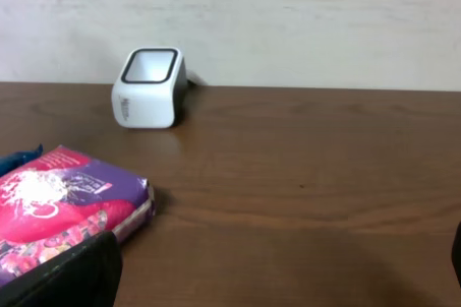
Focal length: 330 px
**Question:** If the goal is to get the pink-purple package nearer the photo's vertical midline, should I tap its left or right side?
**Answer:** left

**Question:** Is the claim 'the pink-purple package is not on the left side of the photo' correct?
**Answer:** no

